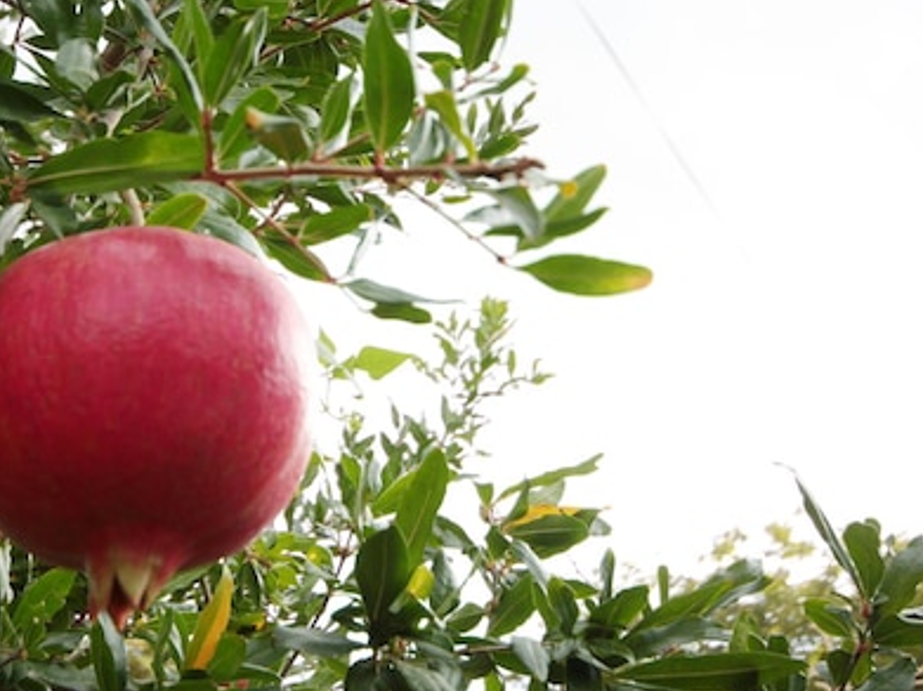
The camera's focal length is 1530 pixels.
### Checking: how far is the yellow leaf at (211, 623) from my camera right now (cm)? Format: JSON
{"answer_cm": 53.3}

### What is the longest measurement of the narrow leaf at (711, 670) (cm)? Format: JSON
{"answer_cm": 6.2}

